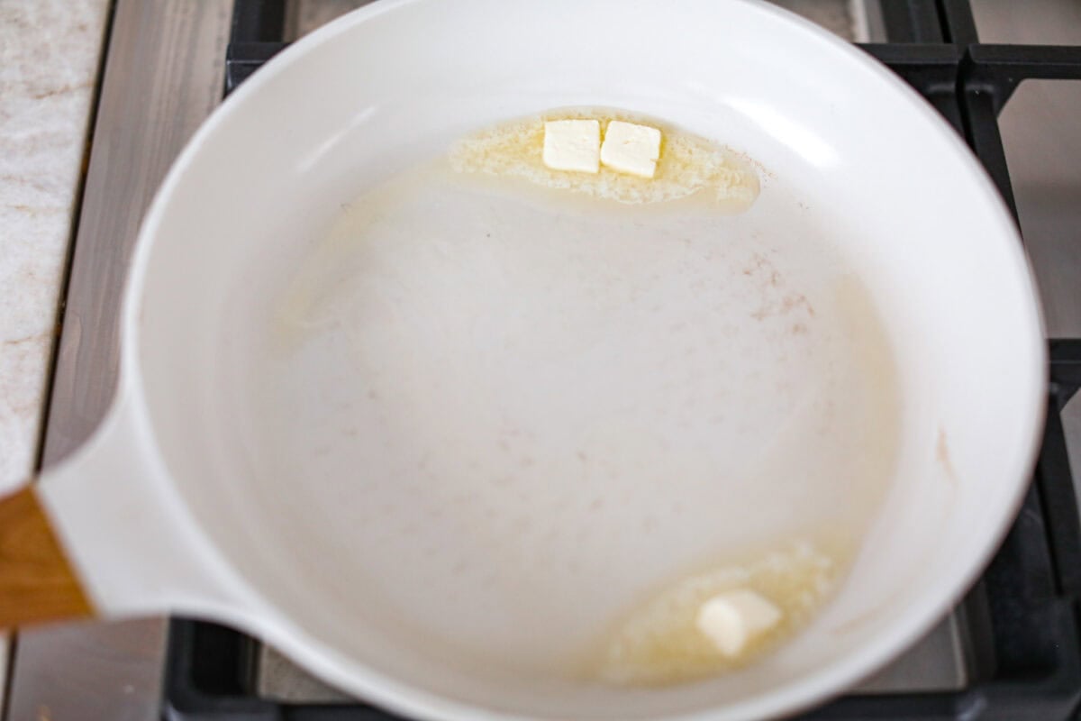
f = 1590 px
What distance separates the point at [594, 558] from the butter pat seen at [736, 619] in cm?
4.7
In this picture, how far from the camera is the butter pat seen at [736, 619] in cm?
43.9
Guess how far the point at [12, 228] is from the lens. Report lengths in cm.
51.8
depth of the point at [257, 292]
Report lengths in cm.
50.0
Is the point at [713, 449] less than 20 cm away from where the picture was taken? (Y/N)
N.
Depth of the point at [594, 558] from the viewer in cm?
46.2
What's the length of the vector from the point at [12, 228] to the point at [257, 292] in cm?
8.8
